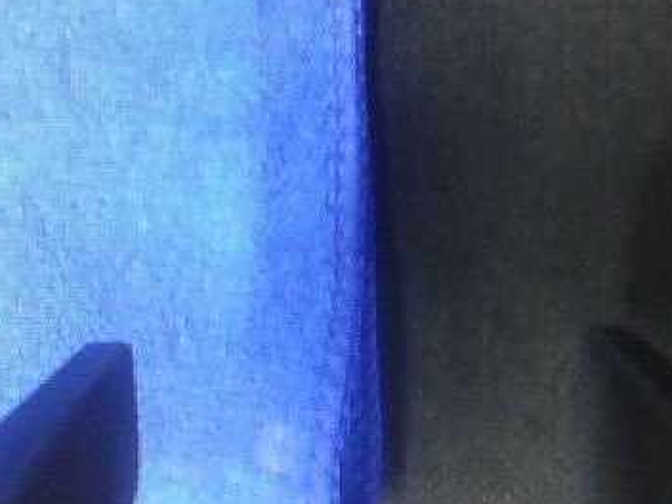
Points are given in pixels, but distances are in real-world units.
Question: If I drew a straight line from the point at (174, 272) to the point at (73, 268), how long would it be?
Answer: 0.019 m

Question: I want to know how far the point at (550, 123) is from the camera.
Answer: 0.136 m

Question: For the log: distance between the point at (44, 369) and the point at (218, 472)?
Answer: 0.036 m

